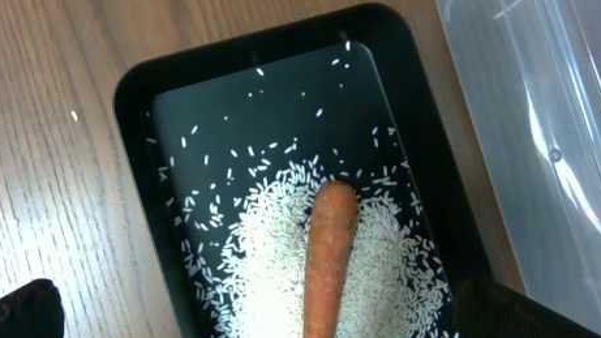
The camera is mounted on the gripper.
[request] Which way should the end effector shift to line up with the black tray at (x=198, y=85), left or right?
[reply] left
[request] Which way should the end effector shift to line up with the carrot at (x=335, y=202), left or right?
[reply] right
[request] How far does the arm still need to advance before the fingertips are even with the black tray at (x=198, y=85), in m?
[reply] 0.201 m
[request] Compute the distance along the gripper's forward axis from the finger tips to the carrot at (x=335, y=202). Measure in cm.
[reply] 14.8 cm
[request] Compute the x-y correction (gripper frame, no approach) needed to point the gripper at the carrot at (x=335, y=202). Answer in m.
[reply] right 0.049 m, down 0.070 m
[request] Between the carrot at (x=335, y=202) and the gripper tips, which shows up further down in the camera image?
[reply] the gripper tips
